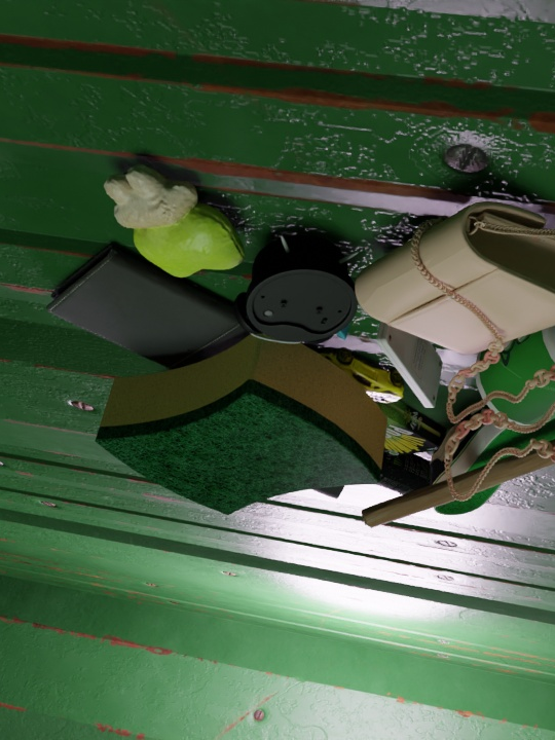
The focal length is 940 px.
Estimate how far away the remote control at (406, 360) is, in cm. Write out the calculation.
Edge pixels: (379, 324), (436, 403)
Real size parallel to the image plane: about 8.7 cm
Size in the image = sqrt((436 - 379)^2 + (403 - 324)^2) = 97 px
Depth = focal length * real size / size in the image = 940 * 8.7 / 97 = 84.3 cm
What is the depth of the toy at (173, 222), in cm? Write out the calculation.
Edge pixels: (130, 167), (233, 268)
Real size parallel to the image plane: about 11.3 cm
Size in the image = sqrt((233 - 130)^2 + (268 - 167)^2) = 144 px
Depth = focal length * real size / size in the image = 940 * 11.3 / 144 = 73.8 cm
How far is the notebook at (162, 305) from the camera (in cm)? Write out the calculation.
Edge pixels: (73, 273), (227, 349)
Real size parallel to the image plane: about 17.0 cm
Size in the image = sqrt((227 - 73)^2 + (349 - 273)^2) = 172 px
Depth = focal length * real size / size in the image = 940 * 17.0 / 172 = 92.9 cm
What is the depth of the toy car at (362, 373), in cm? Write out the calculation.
Edge pixels: (330, 348), (394, 402)
Real size parallel to the image plane: about 8.5 cm
Size in the image = sqrt((394 - 330)^2 + (402 - 348)^2) = 84 px
Depth = focal length * real size / size in the image = 940 * 8.5 / 84 = 95.1 cm
